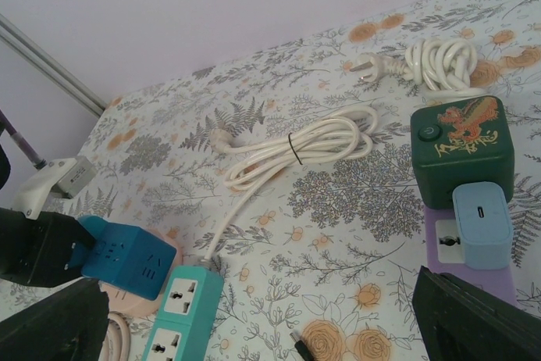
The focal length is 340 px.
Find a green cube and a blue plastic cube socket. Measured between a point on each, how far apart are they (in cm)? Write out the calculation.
Green cube: at (462, 149), depth ≈ 20.9 cm
Blue plastic cube socket: at (485, 228), depth ≈ 19.6 cm
Offset in the image plane ≈ 4.8 cm
Depth offset = 20.9 - 19.6 = 1.3 cm
Straight-line distance = √(offset in the image plane² + depth offset²) = √(4.8² + 1.3²) = 5.0 cm
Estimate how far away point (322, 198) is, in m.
0.352
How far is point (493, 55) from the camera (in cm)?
34.5
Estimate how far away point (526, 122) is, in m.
0.290
